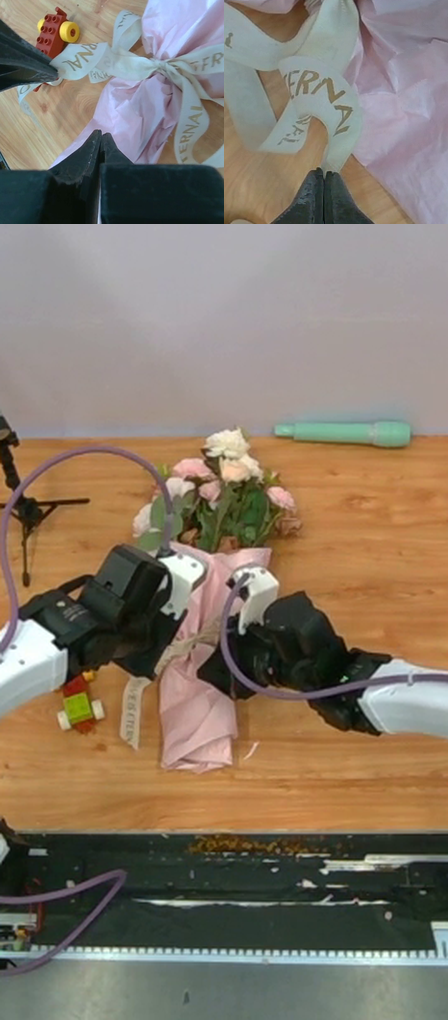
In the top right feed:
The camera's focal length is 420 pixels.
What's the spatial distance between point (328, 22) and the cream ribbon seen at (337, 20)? 0.5 cm.
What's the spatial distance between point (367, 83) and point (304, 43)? 3.9 cm.
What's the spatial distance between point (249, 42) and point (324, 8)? 3.6 cm.
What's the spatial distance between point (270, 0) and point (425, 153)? 10.3 cm.
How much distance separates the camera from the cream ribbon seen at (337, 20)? 17.6 cm.
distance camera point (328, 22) 17.2 cm.
